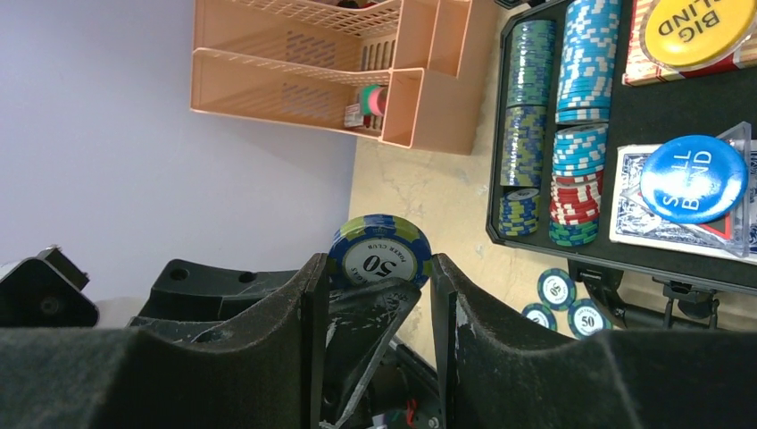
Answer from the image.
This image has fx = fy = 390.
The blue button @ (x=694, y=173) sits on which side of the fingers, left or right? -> Pretty sure it's right.
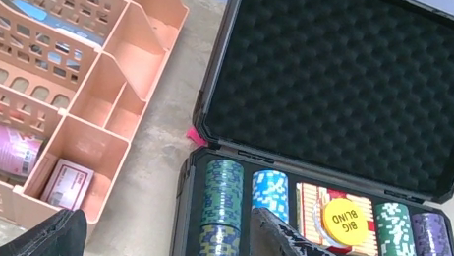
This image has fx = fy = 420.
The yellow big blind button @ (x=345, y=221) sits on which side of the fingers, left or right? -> Pretty sure it's right.
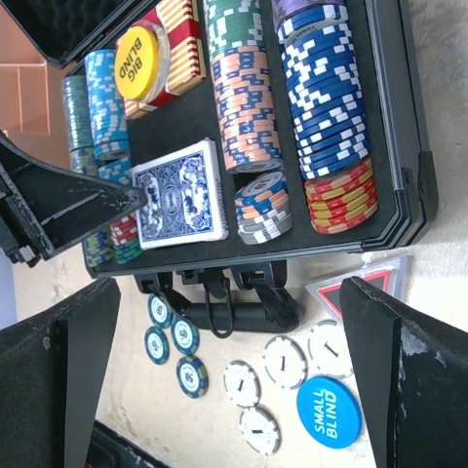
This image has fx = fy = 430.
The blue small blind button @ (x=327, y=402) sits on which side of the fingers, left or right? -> Pretty sure it's right.
